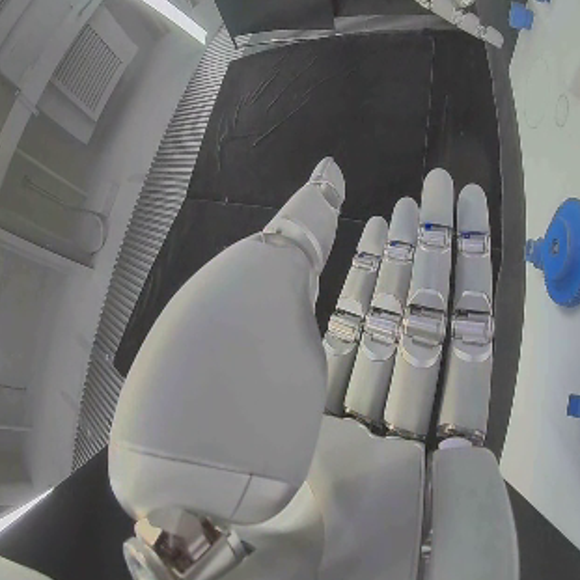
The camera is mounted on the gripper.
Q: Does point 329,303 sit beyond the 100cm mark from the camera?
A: no
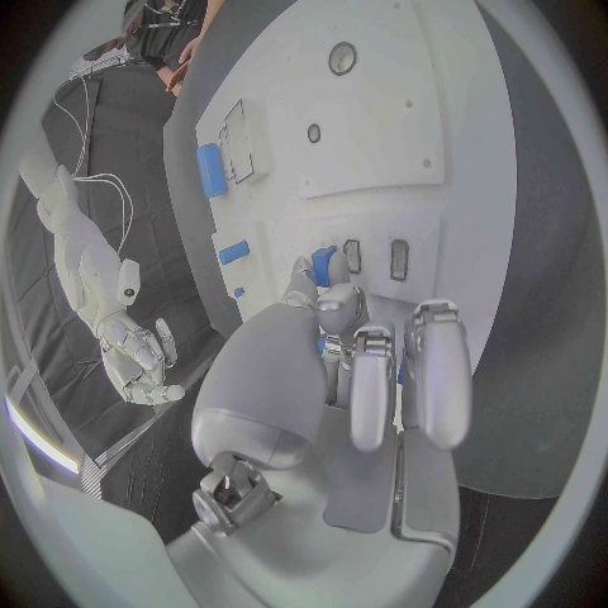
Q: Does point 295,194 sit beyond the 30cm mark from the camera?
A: no
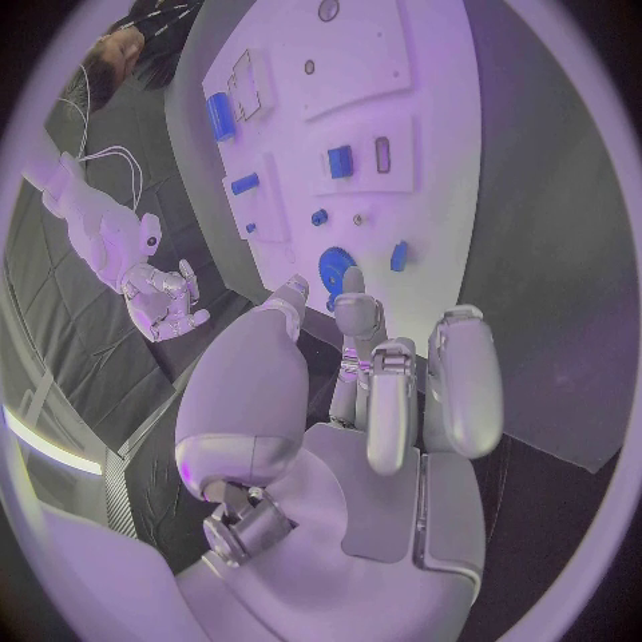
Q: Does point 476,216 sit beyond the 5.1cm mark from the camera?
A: yes
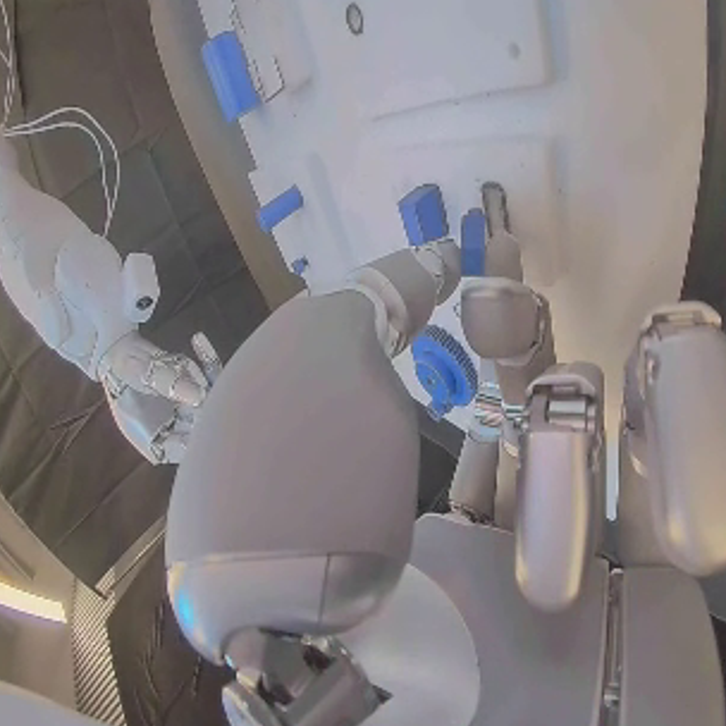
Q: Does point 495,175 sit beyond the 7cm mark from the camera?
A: yes
